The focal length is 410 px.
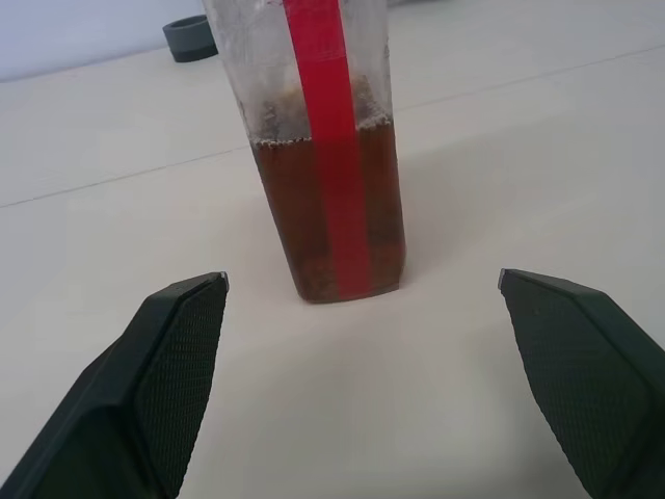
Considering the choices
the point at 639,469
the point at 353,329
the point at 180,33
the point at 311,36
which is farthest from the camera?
the point at 180,33

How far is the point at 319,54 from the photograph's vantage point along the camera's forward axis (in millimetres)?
108

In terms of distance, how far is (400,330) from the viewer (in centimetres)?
14.5

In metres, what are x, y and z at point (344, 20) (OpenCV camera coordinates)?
(0.003, -0.059, 0.104)

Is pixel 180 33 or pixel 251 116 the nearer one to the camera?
pixel 251 116

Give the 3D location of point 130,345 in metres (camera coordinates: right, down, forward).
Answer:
(-0.032, 0.015, 0.064)

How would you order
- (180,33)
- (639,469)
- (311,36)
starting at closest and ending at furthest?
1. (639,469)
2. (311,36)
3. (180,33)

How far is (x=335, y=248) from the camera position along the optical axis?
144 millimetres

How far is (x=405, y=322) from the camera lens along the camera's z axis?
0.482 feet

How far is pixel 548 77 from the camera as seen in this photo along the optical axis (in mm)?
278

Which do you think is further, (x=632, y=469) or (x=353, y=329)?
(x=353, y=329)

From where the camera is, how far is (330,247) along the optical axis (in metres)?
0.143

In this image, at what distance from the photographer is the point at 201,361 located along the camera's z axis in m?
0.081

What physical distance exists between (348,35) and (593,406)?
0.099 metres

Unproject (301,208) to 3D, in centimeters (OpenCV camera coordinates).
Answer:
(-1.0, -1.4, 13.5)

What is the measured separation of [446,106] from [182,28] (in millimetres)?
342

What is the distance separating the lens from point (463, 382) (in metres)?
0.119

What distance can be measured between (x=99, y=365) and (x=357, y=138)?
9.0 centimetres

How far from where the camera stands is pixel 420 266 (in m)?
0.166

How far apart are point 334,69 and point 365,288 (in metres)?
0.079

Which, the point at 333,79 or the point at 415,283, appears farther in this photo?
the point at 415,283

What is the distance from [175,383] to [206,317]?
19 millimetres

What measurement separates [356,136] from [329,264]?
0.047 m
